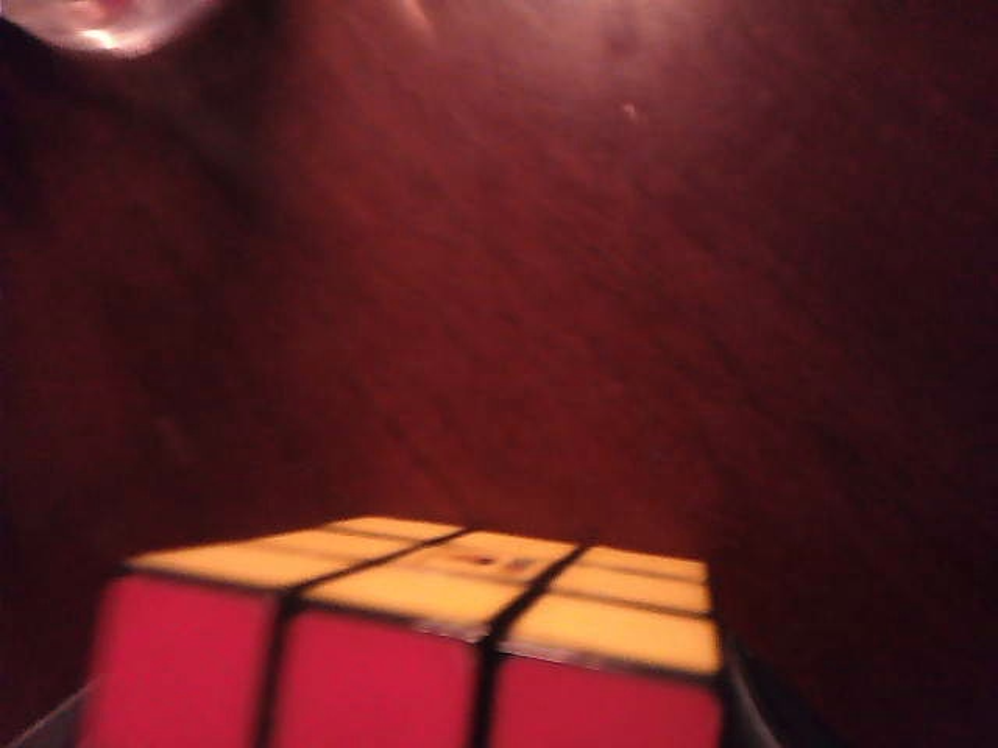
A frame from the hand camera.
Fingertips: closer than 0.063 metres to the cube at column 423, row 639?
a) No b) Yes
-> b
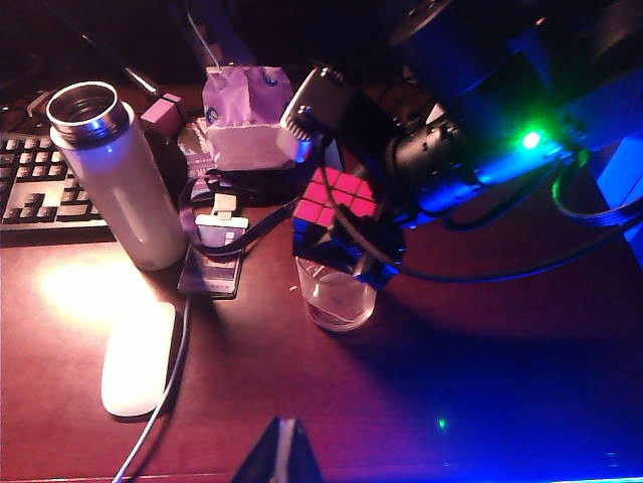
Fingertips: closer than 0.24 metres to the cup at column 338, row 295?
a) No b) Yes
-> a
